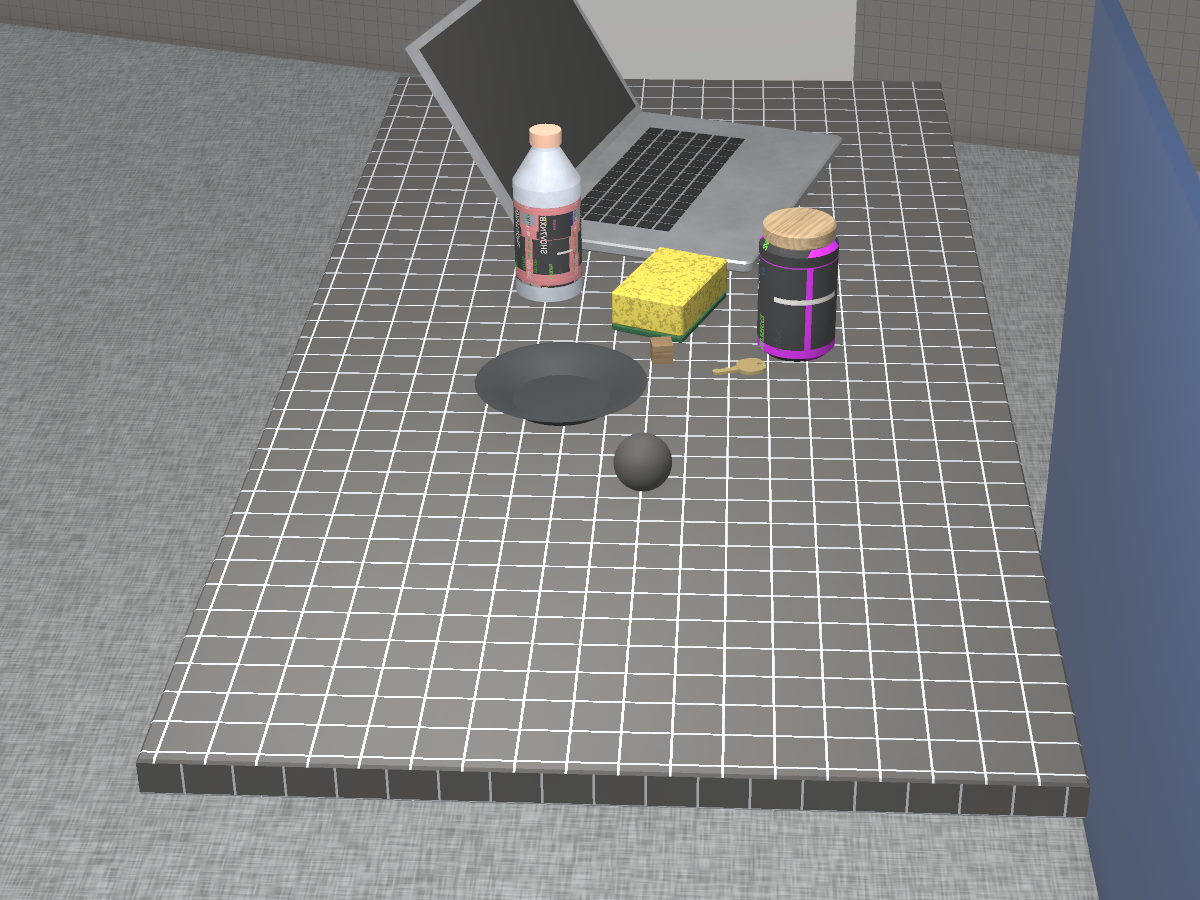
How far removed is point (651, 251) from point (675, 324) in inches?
7.22

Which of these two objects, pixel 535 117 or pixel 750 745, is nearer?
pixel 750 745

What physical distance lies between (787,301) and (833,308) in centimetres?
4.9

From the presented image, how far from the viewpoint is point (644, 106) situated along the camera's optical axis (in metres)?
2.62

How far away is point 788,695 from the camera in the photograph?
5.269 feet

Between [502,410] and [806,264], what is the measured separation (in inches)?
11.95

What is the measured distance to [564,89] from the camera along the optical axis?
8.031 feet

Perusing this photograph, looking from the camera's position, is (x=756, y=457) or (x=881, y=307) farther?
(x=881, y=307)

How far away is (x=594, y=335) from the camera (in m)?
2.11

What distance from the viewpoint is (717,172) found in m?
2.42

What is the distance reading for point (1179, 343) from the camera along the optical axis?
6.923ft

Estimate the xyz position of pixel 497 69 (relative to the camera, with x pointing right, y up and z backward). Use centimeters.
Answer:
(-10.7, 39.6, -234.9)

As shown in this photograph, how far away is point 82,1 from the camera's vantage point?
16.550 ft

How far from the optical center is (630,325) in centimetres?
210.5

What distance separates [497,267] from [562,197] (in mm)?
148

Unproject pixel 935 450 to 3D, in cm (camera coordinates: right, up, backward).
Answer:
(28.4, 0.0, -191.1)

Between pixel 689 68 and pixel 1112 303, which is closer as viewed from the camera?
pixel 1112 303
